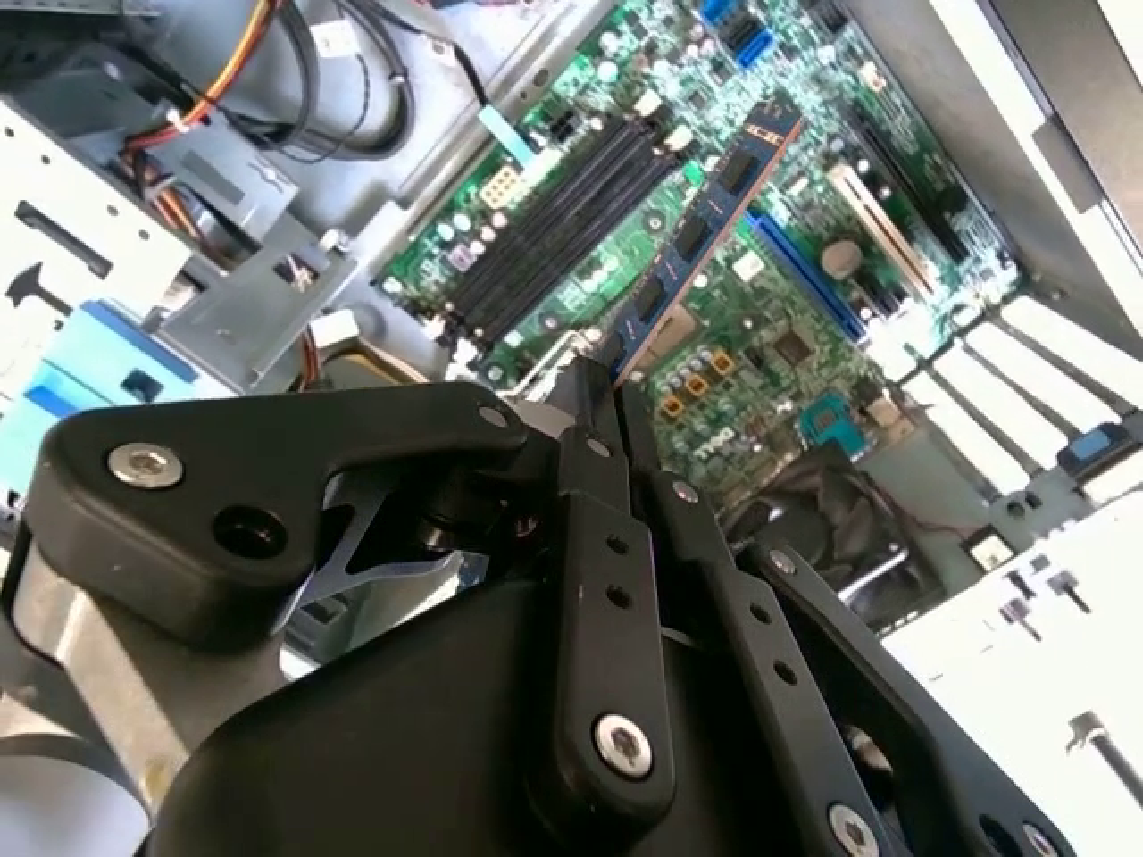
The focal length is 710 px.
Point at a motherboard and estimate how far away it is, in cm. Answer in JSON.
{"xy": [867, 250], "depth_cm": 36.0}
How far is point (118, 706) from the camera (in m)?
0.064
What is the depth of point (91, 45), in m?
0.261
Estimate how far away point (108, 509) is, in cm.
6.3
